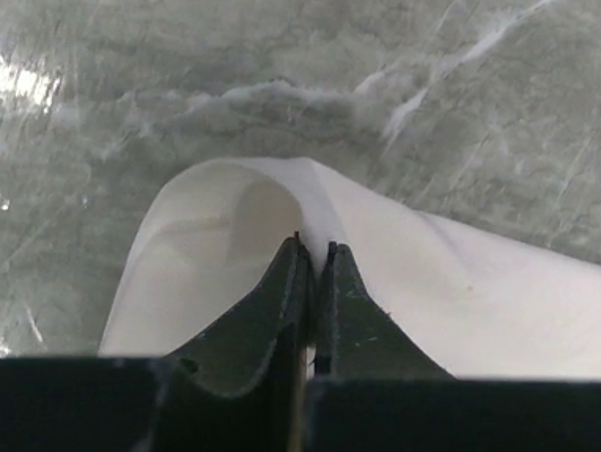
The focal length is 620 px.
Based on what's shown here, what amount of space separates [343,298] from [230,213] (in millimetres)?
87

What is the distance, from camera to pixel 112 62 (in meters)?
0.173

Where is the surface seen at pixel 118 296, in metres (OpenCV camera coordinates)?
(-0.052, 0.020, 0.185)

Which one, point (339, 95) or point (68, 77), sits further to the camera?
point (339, 95)

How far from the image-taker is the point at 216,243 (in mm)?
187

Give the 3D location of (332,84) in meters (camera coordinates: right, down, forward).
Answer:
(0.010, -0.045, 0.191)

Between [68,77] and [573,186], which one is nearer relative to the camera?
[68,77]

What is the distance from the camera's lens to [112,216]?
0.180 m

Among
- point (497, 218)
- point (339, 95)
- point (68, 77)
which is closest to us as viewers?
point (68, 77)

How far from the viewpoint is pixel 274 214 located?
0.189 m

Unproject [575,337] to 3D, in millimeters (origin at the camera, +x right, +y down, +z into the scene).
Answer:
(106, 43, 234)

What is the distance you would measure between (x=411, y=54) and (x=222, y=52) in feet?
0.202

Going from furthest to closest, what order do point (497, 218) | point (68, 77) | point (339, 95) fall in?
point (497, 218)
point (339, 95)
point (68, 77)

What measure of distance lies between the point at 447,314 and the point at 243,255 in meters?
0.079

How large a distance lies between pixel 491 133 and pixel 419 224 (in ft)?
0.136

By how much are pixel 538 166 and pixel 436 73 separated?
54 millimetres

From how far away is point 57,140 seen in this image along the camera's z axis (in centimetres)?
17.3

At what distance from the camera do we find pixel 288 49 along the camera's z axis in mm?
185

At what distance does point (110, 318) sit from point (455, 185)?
0.118 m

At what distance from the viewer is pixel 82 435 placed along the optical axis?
1.32 inches

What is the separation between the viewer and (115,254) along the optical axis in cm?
18.2

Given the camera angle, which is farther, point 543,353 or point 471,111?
point 543,353

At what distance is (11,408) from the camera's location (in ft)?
0.114
